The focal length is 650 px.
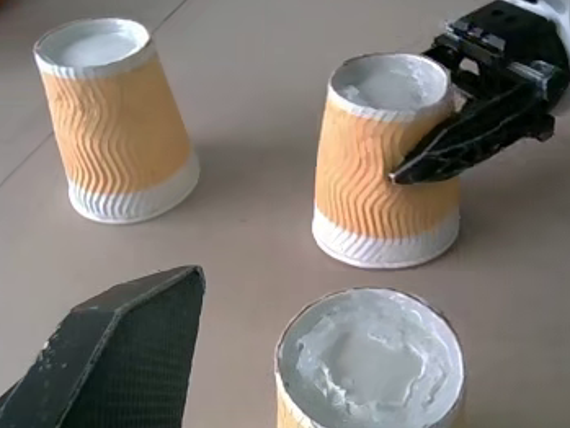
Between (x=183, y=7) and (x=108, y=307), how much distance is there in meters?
0.495

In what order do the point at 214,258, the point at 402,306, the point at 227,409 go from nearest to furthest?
the point at 402,306 < the point at 227,409 < the point at 214,258

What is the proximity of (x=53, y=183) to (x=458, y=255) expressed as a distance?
225 mm

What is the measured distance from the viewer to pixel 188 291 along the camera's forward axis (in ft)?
0.319

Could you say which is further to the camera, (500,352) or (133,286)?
(500,352)

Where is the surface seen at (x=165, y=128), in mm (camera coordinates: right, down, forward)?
(-60, -43, 341)

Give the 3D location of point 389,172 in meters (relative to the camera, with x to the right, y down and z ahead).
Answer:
(0.047, -0.019, 0.287)

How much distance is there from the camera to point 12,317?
0.303m

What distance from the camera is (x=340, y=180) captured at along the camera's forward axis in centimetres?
29.9

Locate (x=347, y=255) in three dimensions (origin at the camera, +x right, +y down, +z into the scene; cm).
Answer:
(3.0, 2.0, 31.1)

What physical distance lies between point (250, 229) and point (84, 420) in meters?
0.268

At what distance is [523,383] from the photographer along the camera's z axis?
0.252 metres

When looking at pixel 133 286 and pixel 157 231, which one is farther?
pixel 157 231

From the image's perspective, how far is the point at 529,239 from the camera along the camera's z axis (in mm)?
315

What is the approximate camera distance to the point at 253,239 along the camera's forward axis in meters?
0.329

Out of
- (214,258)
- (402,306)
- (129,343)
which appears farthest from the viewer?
(214,258)

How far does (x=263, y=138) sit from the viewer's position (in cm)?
39.4

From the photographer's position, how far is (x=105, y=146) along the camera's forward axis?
1.082 feet

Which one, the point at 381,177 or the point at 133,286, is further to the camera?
the point at 381,177

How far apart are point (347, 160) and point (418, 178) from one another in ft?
0.111

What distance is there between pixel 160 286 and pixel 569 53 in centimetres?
25.4

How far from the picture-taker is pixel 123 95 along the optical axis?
1.046 feet

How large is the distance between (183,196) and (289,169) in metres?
0.061
